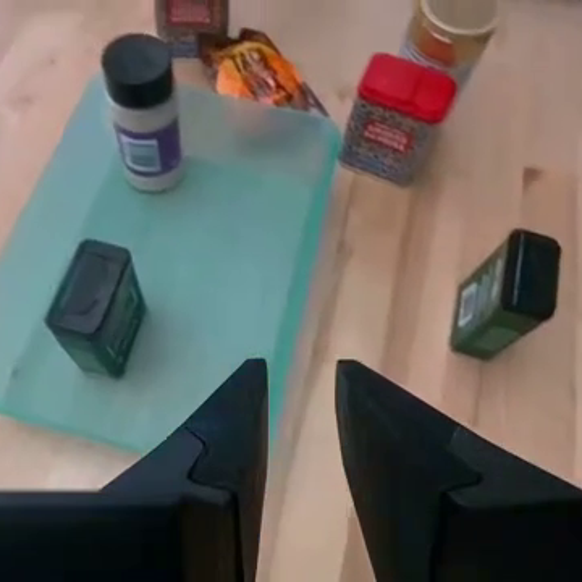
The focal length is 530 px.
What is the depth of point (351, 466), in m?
0.091
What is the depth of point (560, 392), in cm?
36.6
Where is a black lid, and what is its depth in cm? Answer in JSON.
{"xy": [138, 54], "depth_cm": 32.4}
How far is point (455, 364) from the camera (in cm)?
37.1
